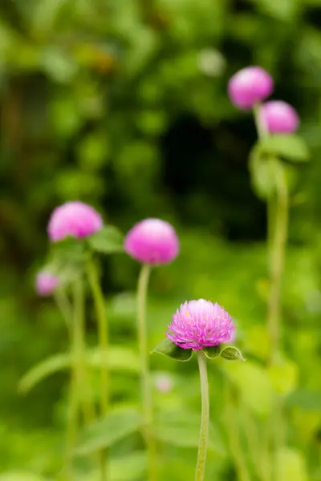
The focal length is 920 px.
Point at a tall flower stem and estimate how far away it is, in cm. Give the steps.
Location: (275, 240)
Edges: (258, 105), (273, 360)
Apparent span = √((273 - 258)² + (360 - 105)²) = 255 px
Actual span ≈ 13.6 cm
Depth = focal length × actual span / apparent span = 920 × 13.6 / 255 = 49.1 cm
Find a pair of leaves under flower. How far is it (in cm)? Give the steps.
Location: (188, 353)
Edges: (152, 349), (242, 356)
Apparent span = √((242 - 152)² + (356 - 349)²) = 90 px
Actual span ≈ 3.0 cm
Depth = focal length × actual span / apparent span = 920 × 3.0 / 90 = 30.7 cm
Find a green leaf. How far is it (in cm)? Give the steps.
Location: (91, 360)
Edges: (22, 376), (135, 353)
Apparent span = √((135 - 22)² + (376 - 353)²) = 115 px
Actual span ≈ 5.7 cm
Depth = focal length × actual span / apparent span = 920 × 5.7 / 115 = 45.6 cm
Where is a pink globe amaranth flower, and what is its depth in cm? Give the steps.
Location: (200, 325)
Edges: (168, 329), (232, 322)
Apparent span = √((232 - 168)² + (329 - 322)²) = 64 px
Actual span ≈ 2.1 cm
Depth = focal length × actual span / apparent span = 920 × 2.1 / 64 = 30.2 cm
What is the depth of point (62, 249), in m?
0.398
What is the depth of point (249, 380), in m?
0.430
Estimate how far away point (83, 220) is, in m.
0.407
